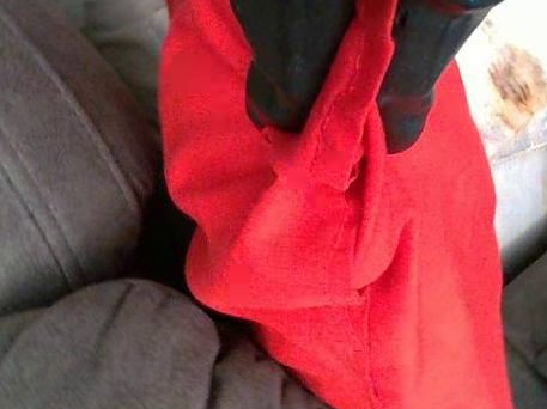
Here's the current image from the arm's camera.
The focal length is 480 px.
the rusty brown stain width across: 0.107 meters
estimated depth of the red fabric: 0.082 meters
